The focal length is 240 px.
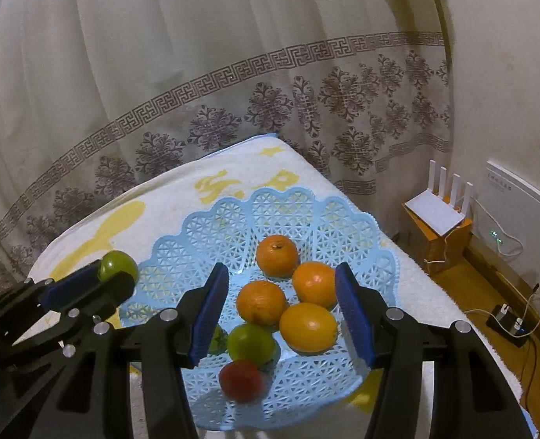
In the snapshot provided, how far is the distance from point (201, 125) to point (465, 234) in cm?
100.4

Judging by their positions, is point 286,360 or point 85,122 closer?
point 286,360

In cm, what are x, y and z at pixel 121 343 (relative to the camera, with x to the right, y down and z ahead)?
(-5.3, 4.5, 6.5)

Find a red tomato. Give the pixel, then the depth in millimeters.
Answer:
[241,381], 120 millimeters

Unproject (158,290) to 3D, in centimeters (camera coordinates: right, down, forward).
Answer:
(-10.4, 6.6, 20.0)

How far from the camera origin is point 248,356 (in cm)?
14.3

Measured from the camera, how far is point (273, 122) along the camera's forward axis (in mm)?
603

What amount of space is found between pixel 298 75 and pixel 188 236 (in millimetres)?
420

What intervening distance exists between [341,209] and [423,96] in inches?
31.05

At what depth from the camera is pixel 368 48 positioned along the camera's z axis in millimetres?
508

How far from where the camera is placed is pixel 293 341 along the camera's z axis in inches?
5.93

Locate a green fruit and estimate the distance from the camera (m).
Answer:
(250, 344), 0.147 m

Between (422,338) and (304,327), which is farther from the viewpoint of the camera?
(304,327)

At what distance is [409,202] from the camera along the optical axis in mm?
854

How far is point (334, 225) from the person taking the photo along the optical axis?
0.209 meters

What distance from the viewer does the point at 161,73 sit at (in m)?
0.450

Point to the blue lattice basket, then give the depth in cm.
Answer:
(189, 233), 24.3 cm

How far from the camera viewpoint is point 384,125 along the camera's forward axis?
0.667 m

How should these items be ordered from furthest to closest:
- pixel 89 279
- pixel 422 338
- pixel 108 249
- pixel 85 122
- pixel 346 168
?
pixel 346 168 → pixel 85 122 → pixel 108 249 → pixel 89 279 → pixel 422 338

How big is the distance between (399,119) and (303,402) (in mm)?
856
